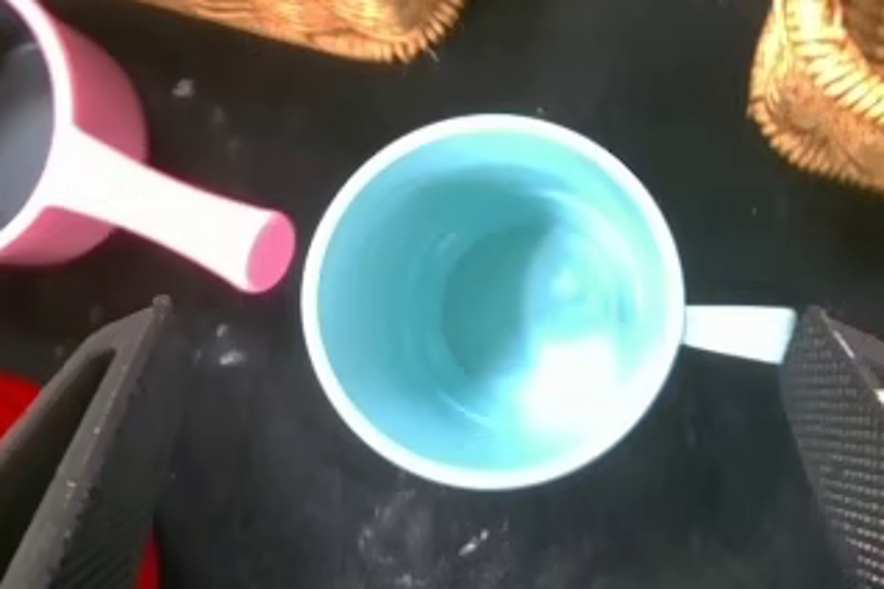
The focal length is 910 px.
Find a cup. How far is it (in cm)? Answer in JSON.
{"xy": [498, 295], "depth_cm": 27.9}
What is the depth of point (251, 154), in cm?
29.7
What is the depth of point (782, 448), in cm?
26.9
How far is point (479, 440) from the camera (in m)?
0.231
